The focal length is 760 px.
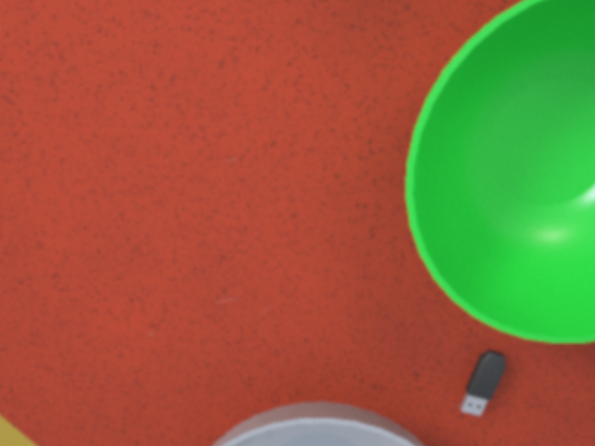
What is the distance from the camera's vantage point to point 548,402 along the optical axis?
43.7 cm

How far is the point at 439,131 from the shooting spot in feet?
1.190

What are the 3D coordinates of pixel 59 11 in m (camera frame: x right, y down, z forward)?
(-0.112, -0.099, 0.374)

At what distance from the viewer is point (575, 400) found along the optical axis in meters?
0.436

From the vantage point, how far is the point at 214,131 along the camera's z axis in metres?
0.390

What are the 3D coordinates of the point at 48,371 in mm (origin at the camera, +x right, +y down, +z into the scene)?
(-145, 87, 437)

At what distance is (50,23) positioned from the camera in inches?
14.79

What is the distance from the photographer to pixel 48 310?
1.392ft

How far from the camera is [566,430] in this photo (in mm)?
443

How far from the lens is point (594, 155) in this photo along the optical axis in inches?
15.19
